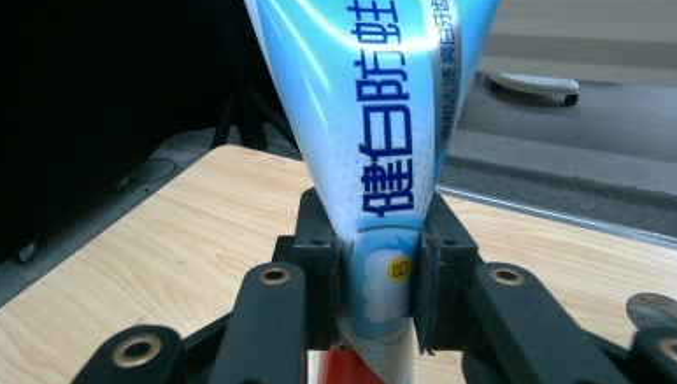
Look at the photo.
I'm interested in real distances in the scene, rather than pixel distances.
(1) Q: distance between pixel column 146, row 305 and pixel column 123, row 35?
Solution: 1262 millimeters
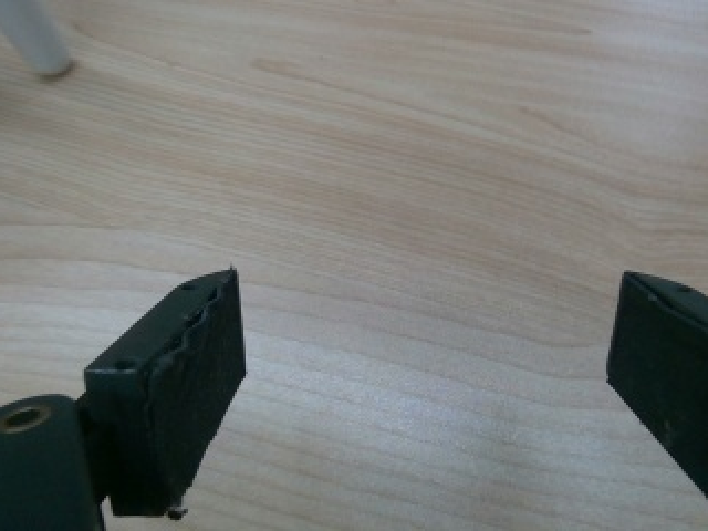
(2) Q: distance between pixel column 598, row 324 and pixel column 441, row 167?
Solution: 78 millimeters
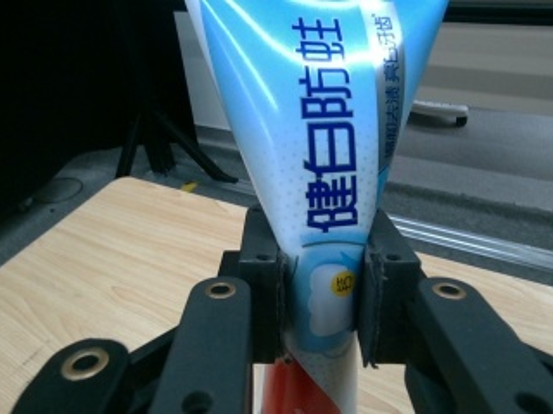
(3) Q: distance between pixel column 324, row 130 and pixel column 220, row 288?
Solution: 37 millimeters
